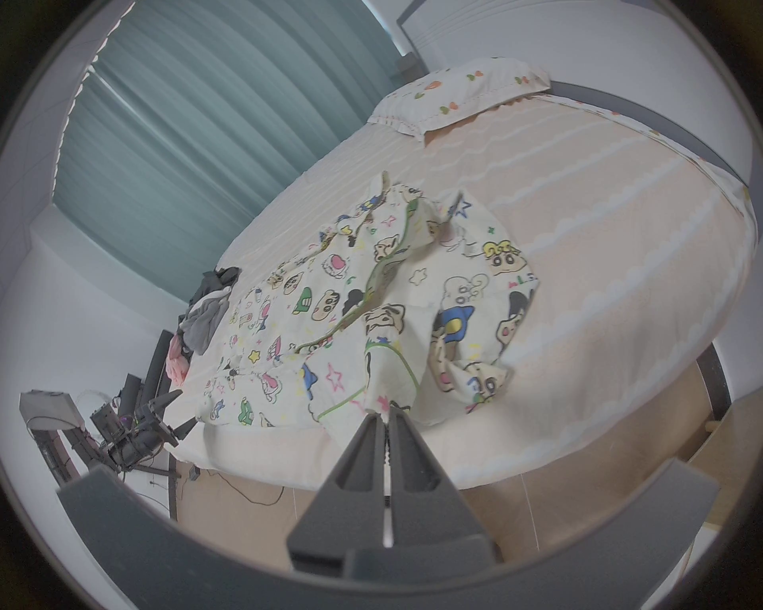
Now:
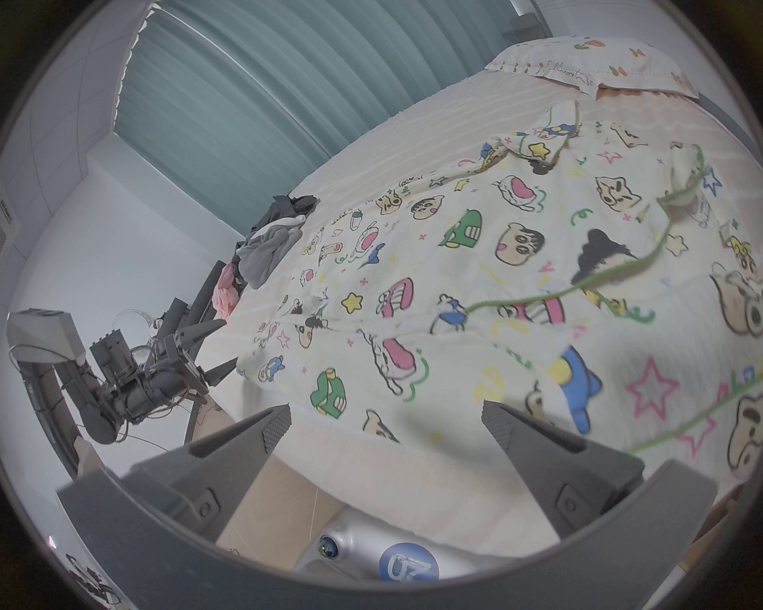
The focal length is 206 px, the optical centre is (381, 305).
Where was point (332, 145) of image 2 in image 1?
[253, 205]
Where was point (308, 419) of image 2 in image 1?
[240, 432]
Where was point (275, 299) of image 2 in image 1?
[215, 361]
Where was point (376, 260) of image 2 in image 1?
[264, 326]
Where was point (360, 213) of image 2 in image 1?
[260, 290]
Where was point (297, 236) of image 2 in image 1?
[225, 306]
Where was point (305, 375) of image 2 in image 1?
[235, 406]
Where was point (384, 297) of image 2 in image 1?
[269, 349]
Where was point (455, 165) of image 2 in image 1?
[307, 248]
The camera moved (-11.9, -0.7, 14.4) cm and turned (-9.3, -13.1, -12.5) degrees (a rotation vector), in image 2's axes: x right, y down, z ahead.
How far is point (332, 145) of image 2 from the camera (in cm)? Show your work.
Match in image 1: (253, 205)
Lens distortion: too large to triangulate
Estimated depth ≈ 127.0 cm
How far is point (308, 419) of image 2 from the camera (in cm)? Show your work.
Match in image 1: (240, 432)
Lens distortion: too large to triangulate
Estimated depth ≈ 18.8 cm
